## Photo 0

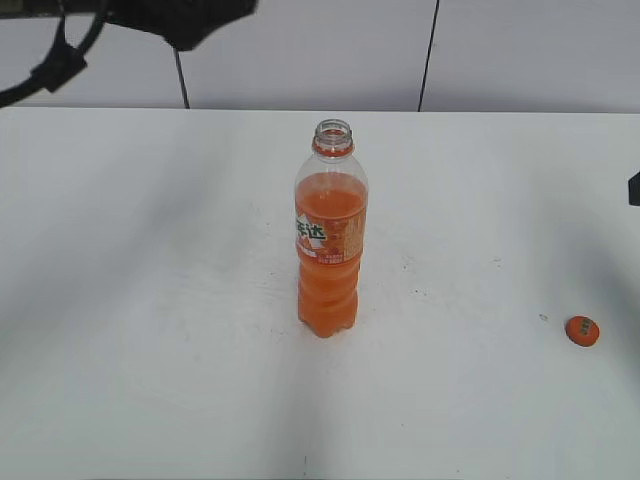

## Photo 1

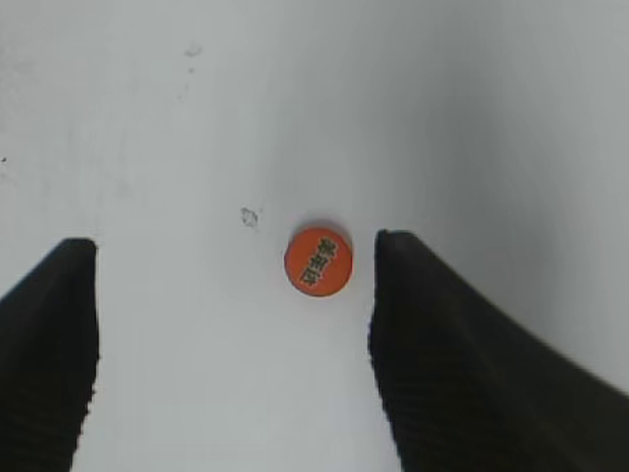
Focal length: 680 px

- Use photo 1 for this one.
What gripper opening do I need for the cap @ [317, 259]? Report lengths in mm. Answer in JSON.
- {"result_mm": 28}
